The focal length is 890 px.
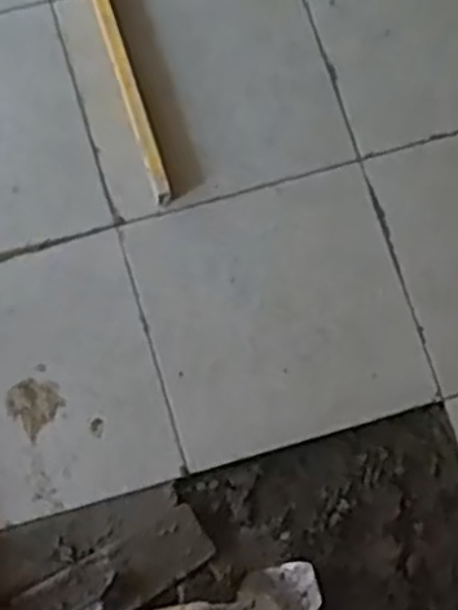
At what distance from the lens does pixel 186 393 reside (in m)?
1.35

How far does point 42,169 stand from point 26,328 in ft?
0.85

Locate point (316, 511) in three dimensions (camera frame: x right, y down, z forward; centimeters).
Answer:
(13.2, 31.4, 134.5)

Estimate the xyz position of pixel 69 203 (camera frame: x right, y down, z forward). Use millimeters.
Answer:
(-249, -156, 1395)

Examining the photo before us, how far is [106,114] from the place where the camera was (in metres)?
1.43

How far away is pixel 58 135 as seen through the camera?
1428 millimetres

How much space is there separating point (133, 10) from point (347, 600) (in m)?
1.00

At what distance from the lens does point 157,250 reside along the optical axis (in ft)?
4.57

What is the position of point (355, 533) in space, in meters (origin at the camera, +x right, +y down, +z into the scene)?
(0.190, 0.345, 1.335)

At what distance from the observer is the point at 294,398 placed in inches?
53.36

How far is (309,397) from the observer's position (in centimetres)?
135.7

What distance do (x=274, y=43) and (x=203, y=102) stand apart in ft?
0.54

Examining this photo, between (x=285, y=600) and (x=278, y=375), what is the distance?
0.33 metres

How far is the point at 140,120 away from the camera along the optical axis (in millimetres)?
1426

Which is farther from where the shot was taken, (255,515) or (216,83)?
(216,83)

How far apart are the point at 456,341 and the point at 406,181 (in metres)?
0.27

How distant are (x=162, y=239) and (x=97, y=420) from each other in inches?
11.71

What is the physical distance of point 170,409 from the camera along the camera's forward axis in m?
1.33

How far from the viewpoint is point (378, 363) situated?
4.463 feet
